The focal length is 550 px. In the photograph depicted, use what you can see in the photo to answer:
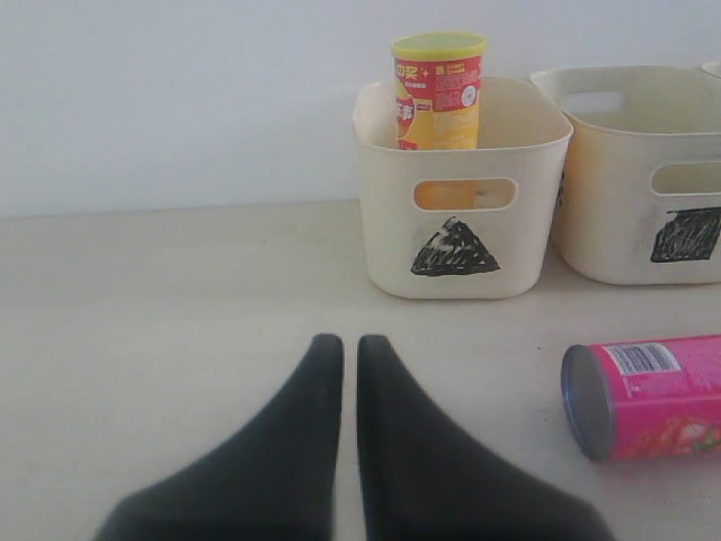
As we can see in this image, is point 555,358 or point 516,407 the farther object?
point 555,358

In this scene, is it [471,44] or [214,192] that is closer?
[471,44]

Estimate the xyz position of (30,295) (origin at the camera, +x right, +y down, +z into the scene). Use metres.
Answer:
(-0.310, 0.048, 0.530)

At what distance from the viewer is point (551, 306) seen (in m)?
0.478

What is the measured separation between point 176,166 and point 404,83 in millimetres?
358

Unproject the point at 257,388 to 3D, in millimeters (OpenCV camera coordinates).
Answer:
(-73, 104, 404)

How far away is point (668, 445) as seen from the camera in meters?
0.295

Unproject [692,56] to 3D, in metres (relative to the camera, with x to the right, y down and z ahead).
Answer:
(0.376, -0.213, 0.631)

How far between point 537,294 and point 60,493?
15.24 inches

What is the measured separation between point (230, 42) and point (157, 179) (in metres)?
0.190

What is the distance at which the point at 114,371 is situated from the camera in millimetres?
428

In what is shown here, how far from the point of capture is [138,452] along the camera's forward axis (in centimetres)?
35.7

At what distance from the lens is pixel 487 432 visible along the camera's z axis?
359mm

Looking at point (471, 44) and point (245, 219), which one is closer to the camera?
point (471, 44)

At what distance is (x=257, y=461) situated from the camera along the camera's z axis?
6.7 centimetres

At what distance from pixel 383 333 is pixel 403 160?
0.467 feet

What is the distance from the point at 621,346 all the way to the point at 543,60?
41.0cm

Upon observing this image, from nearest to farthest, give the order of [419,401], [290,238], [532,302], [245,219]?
1. [419,401]
2. [532,302]
3. [290,238]
4. [245,219]

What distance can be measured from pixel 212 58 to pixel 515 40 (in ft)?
1.085

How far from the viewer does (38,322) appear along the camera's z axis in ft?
1.607

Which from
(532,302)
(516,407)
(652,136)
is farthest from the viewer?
(532,302)

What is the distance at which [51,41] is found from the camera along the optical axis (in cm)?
58.7

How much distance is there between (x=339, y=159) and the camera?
2.202 ft
